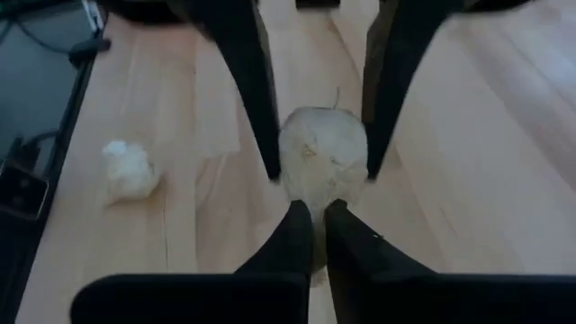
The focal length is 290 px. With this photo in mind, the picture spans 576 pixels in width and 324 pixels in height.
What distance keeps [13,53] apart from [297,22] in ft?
1.465

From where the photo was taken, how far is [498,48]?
307 millimetres

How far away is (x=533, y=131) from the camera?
0.249m

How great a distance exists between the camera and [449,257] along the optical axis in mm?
206

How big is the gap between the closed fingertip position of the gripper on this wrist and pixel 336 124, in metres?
0.034

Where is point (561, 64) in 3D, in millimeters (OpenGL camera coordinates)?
(263, 98, -283)

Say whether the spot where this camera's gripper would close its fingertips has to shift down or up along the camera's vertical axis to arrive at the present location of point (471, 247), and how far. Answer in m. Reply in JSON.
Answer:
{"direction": "down", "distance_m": 0.041}

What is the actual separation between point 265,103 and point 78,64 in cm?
43.1

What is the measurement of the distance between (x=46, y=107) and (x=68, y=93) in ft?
0.102

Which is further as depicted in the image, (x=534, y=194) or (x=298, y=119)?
(x=534, y=194)

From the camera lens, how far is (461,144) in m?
0.253

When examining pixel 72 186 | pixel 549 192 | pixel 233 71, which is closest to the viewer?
pixel 233 71

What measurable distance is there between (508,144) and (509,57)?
11.4cm

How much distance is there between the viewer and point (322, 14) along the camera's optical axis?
15.20 inches

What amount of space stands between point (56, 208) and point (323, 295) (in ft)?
0.878

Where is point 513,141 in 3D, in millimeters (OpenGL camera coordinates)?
(189, 19, -246)

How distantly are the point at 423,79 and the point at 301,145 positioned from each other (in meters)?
0.246

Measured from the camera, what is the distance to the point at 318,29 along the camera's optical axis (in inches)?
14.60

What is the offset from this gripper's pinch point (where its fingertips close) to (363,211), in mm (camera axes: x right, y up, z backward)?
(47, -19, -125)

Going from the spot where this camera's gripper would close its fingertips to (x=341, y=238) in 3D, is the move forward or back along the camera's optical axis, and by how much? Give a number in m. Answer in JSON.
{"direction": "back", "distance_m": 0.032}

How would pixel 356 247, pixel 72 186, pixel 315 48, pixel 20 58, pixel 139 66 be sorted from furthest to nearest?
pixel 20 58, pixel 139 66, pixel 315 48, pixel 72 186, pixel 356 247

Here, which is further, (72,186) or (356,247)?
(72,186)

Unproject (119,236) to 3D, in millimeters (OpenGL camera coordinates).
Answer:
(-151, -63, -255)

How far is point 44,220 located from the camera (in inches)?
10.75

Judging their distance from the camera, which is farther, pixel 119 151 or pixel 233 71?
pixel 119 151

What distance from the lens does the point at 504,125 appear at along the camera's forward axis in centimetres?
25.6

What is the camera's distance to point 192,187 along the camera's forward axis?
27.1cm
